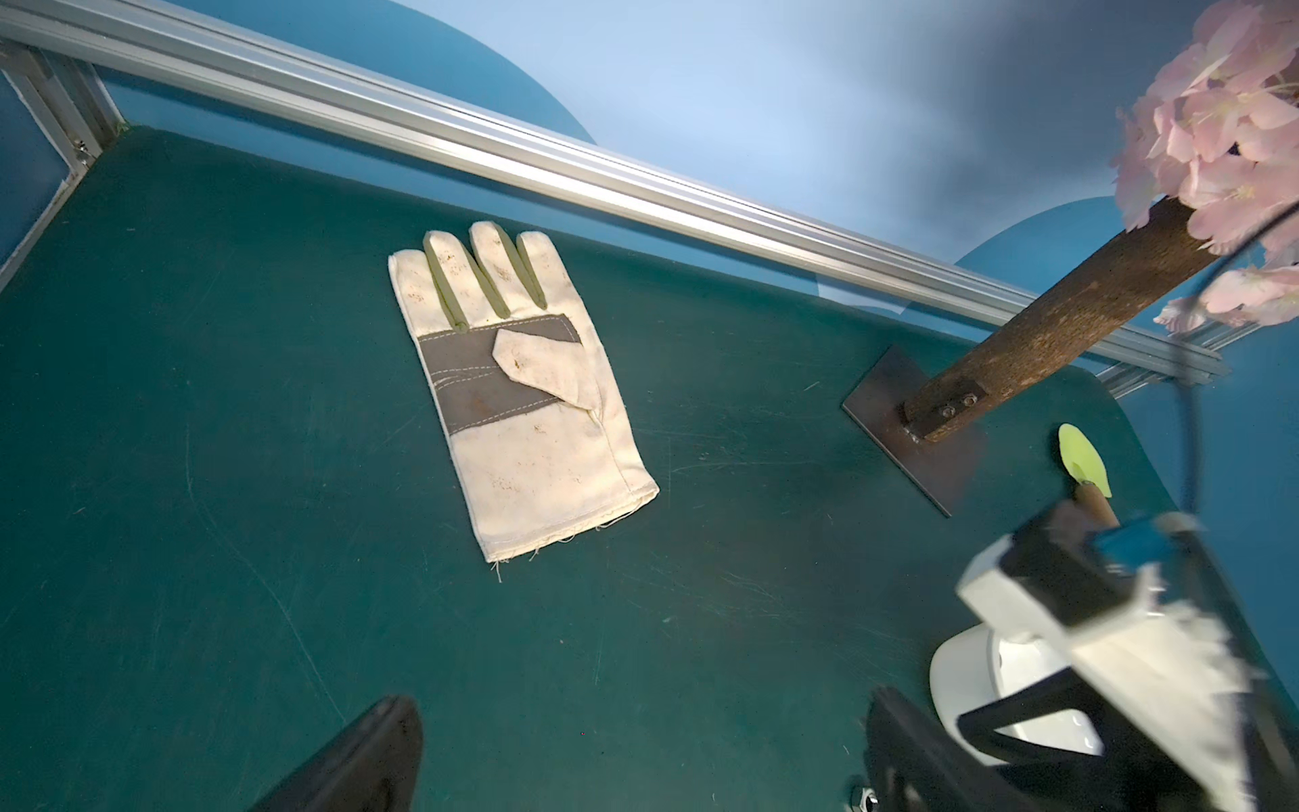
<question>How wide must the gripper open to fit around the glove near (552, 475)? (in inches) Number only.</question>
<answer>5.0</answer>
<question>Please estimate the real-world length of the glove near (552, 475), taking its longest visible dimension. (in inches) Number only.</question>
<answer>9.0</answer>
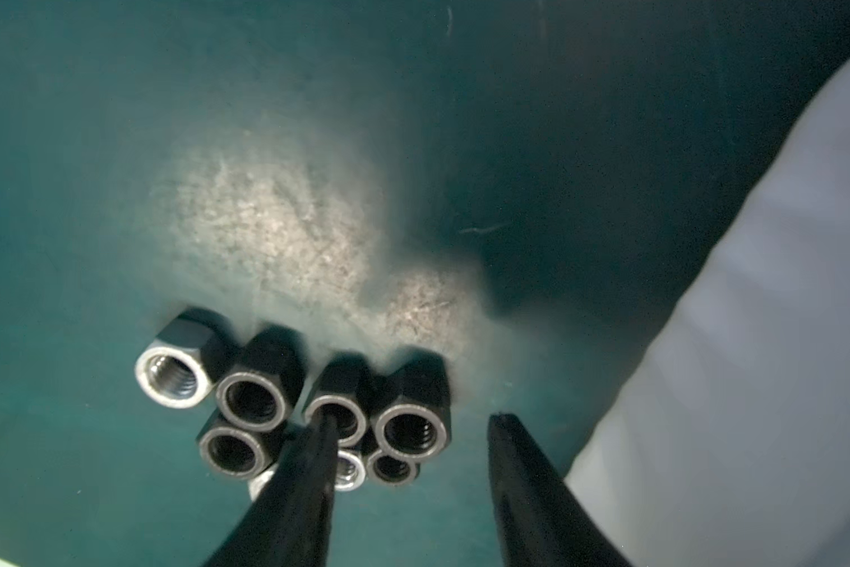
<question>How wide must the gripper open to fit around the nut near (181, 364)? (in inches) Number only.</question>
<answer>0.9</answer>
